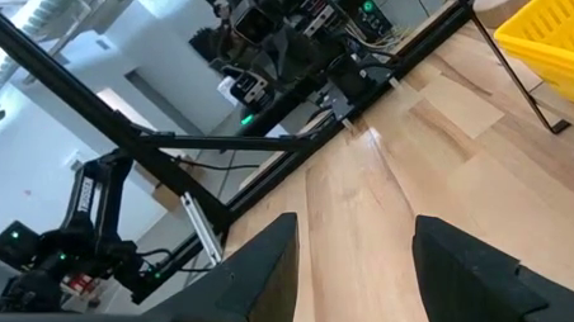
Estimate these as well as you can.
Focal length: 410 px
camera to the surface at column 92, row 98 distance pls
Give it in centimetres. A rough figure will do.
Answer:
68 cm
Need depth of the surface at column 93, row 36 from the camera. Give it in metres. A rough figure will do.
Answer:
3.91 m
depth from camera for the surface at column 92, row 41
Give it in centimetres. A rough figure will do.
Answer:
391 cm
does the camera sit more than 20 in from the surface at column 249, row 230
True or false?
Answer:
True
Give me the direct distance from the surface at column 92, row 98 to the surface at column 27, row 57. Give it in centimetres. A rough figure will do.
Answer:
10 cm
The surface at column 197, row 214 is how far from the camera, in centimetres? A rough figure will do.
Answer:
77 cm
